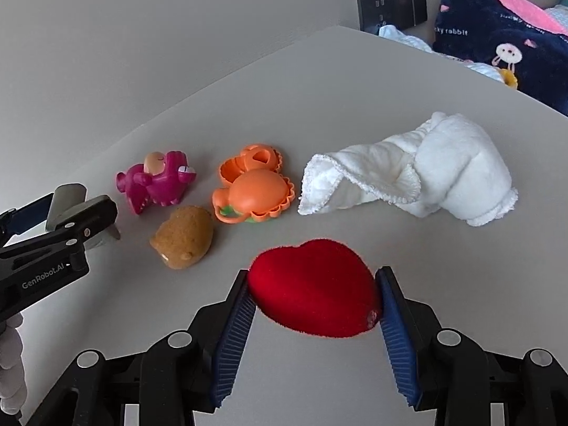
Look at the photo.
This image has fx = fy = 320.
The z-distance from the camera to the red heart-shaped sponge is 4.0 inches.
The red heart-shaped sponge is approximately 1.6 inches in width.
